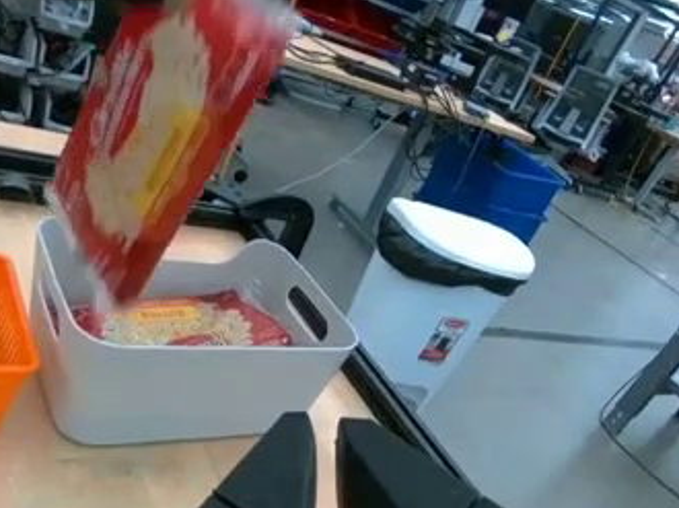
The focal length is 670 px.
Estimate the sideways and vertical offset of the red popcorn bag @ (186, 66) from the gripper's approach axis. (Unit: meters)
left 0.043 and up 0.059
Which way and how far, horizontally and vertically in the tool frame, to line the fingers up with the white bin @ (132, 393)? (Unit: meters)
left 0.080 and down 0.110
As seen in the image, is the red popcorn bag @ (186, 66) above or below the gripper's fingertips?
above
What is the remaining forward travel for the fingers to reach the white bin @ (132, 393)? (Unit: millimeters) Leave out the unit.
235
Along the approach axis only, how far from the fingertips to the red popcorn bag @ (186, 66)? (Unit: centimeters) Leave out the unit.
22.5
